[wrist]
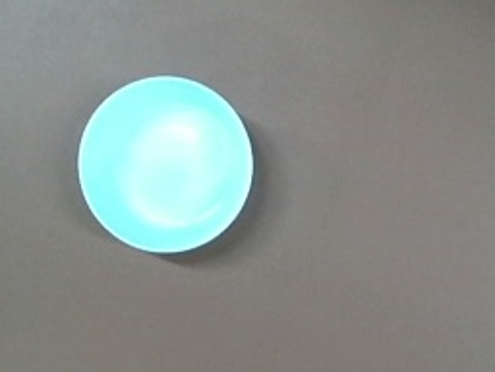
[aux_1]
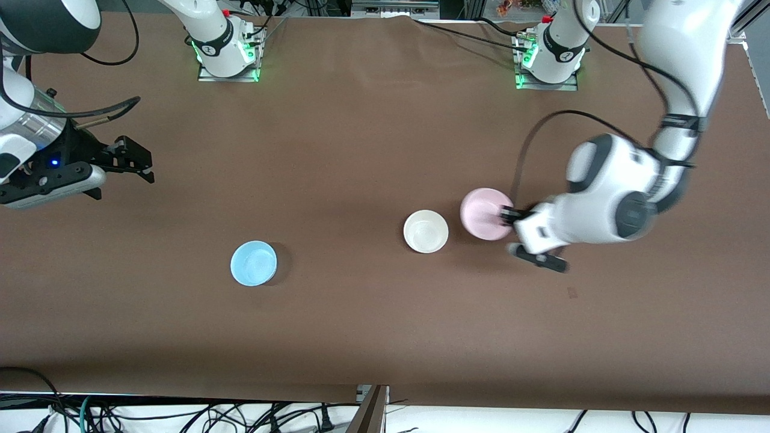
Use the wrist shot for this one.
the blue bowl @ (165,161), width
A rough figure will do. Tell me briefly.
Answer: 5 inches wide.
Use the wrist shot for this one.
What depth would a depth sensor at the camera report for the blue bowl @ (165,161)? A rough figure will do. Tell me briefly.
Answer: About 22 inches from the camera.
